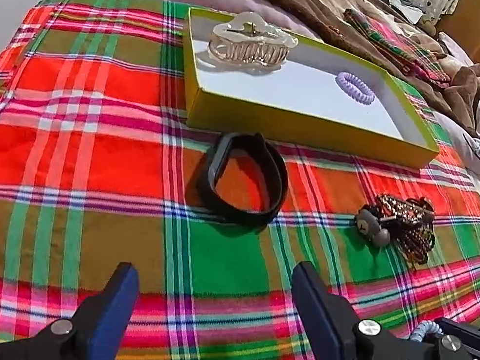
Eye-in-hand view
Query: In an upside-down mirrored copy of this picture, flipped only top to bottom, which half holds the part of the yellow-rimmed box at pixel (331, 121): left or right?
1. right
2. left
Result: 1.
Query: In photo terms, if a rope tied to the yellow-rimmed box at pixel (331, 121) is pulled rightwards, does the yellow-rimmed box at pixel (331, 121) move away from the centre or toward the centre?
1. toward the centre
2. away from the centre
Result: 2.
